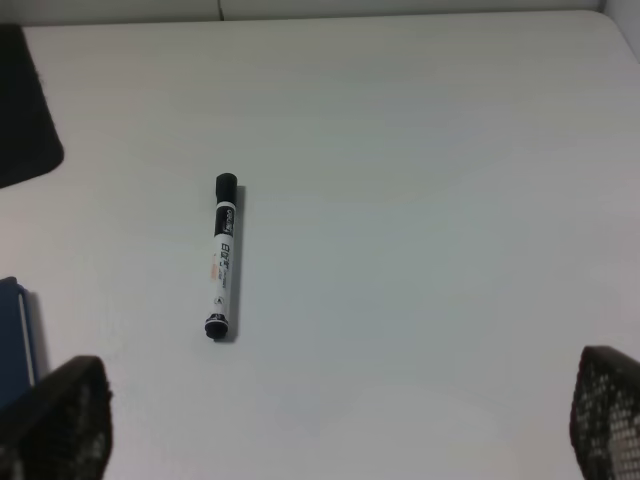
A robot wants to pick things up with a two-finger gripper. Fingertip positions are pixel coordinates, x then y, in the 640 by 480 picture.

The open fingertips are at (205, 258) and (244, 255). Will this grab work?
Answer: Yes

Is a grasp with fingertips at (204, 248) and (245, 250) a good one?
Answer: Yes

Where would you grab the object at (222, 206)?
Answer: [[200, 256], [249, 254]]

